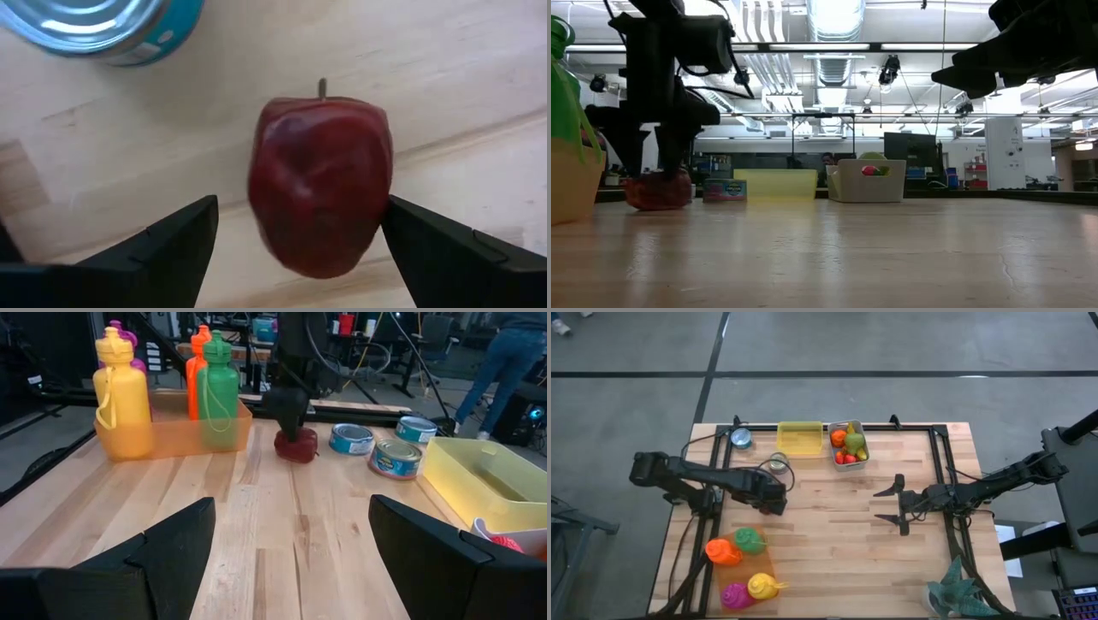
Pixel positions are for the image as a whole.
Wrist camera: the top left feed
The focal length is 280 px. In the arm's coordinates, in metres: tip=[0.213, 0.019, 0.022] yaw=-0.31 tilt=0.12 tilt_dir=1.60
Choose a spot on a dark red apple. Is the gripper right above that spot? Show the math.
Dark red apple: at (321, 185)
Spot straight below the gripper: (301, 204)
Gap right in the picture ~ 0.005 m
Gap up in the picture ~ 0.013 m
Picture right, in the arm's axes = (cos(yaw), sin(yaw)) = (cos(-0.31), sin(-0.31)) = (0.952, -0.305)
Picture up, in the arm's axes = (-sin(yaw), cos(yaw)) = (0.305, 0.952)
Move = gap right * picture right + gap up * picture up = 0.005 * (0.952, -0.305) + 0.013 * (0.305, 0.952) = (0.009, 0.011) m
Goal = tip + move = (0.213, 0.019) + (0.009, 0.011) = (0.222, 0.030) m
Distance to move = sqrt(0.009**2 + 0.011**2) = 0.014 m
Lined up (within 0.02 m)? 0.014 < 0.02, so yes
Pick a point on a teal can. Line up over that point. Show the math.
Teal can: at (102, 25)
Spot straight below the gripper: (301, 204)
Gap right in the picture ~ -0.075 m
Gap up in the picture ~ 0.068 m
Picture right, in the arm's axes = (cos(yaw), sin(yaw)) = (cos(-0.31), sin(-0.31)) = (0.952, -0.305)
Picture up, in the arm's axes = (-sin(yaw), cos(yaw)) = (0.305, 0.952)
Move = gap right * picture right + gap up * picture up = -0.075 * (0.952, -0.305) + 0.068 * (0.305, 0.952) = (-0.051, 0.088) m
Goal = tip + move = (0.213, 0.019) + (-0.051, 0.088) = (0.162, 0.107) m
Distance to move = sqrt((-0.051)**2 + 0.088**2) = 0.102 m
Already lined up (within 0.02 m)? 0.102 >= 0.02, so no
